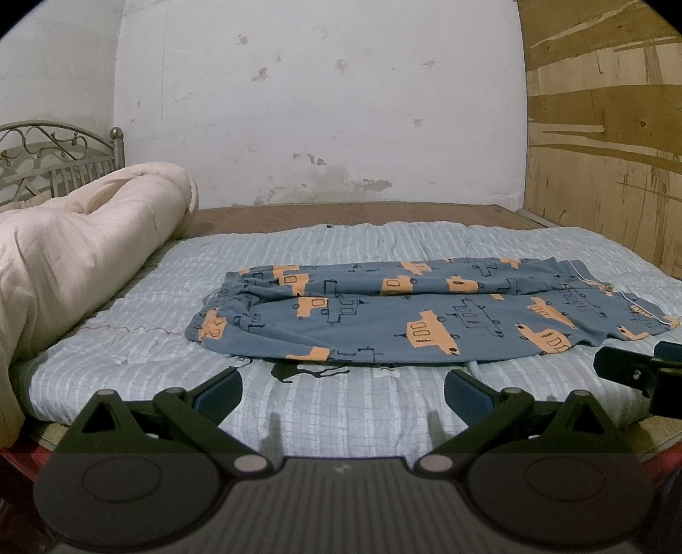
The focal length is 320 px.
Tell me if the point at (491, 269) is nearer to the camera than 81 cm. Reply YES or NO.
YES.

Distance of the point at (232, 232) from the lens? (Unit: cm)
Roughly 105.6 cm.

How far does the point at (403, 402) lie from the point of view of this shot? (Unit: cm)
Roughly 21.7 cm.

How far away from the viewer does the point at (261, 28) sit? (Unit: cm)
Roughly 114.6 cm.

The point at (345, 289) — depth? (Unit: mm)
Roughly 399 mm.

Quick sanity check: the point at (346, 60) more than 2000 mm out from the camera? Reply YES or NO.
NO.

